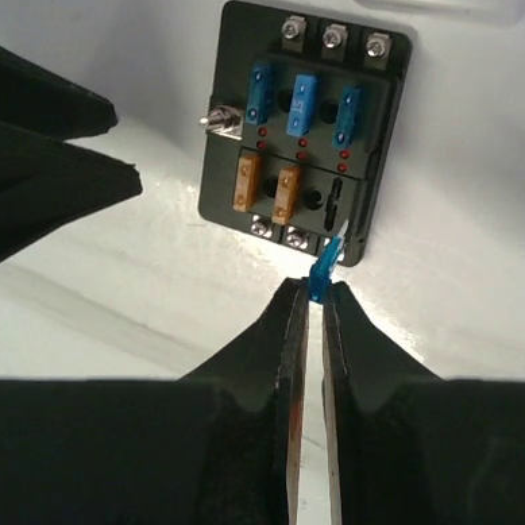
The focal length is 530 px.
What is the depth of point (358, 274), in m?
0.207
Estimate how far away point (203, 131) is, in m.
0.214
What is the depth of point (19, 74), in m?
0.190
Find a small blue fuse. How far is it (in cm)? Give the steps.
Position in the image: (259, 100)
Edge pixels: (257, 123), (264, 64)
Size in pixels = √((264 - 257)² + (123 - 64)²) = 59 px
Actual size ≈ 1.9 cm
Depth = focal length · actual size / size in pixels = 530 · 1.9 / 59 = 17.1 cm
